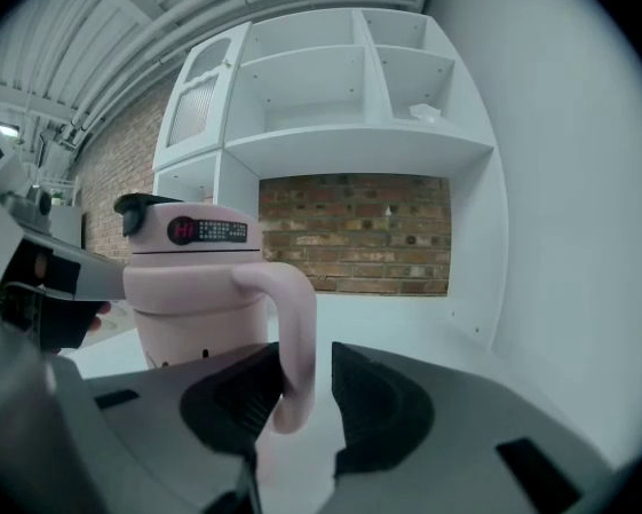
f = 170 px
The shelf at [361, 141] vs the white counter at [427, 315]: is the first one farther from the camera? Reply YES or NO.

NO

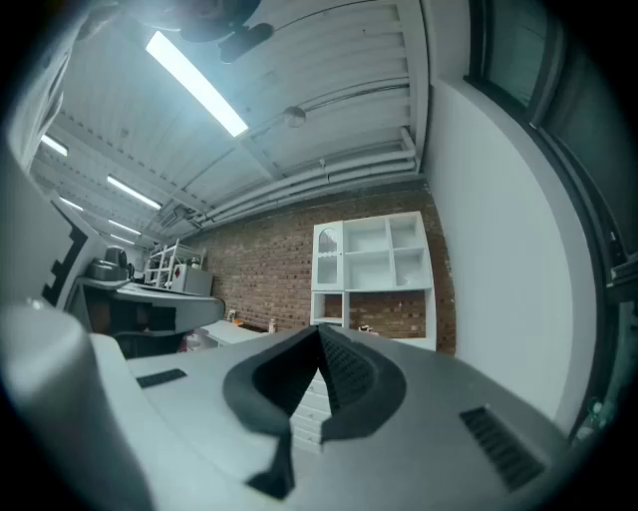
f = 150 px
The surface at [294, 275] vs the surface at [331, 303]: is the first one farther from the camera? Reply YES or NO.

YES

